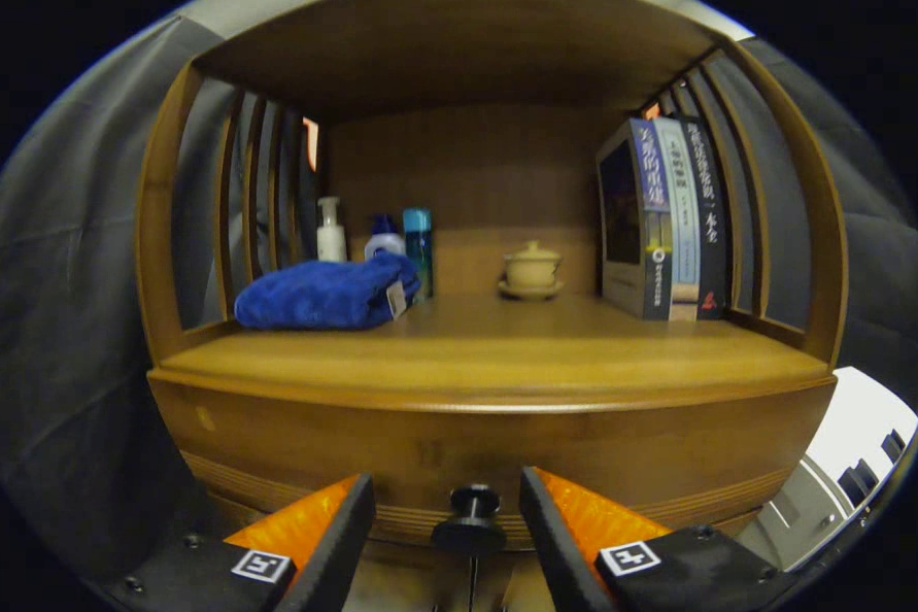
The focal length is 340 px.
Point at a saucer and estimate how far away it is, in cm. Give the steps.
Location: (541, 292)
Endpoints: (500, 289), (558, 290)
Span in pixels = sqrt((558 - 500)**2 + (290 - 289)**2) = 58 px
Physical span ~ 7.3 cm
Distance = focal length * physical span / span in pixels = 340 * 7.3 / 58 = 42.8 cm
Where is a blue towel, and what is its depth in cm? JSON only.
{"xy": [316, 295], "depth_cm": 28.2}
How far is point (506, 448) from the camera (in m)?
0.157
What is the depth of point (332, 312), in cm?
28.0
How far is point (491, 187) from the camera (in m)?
0.471
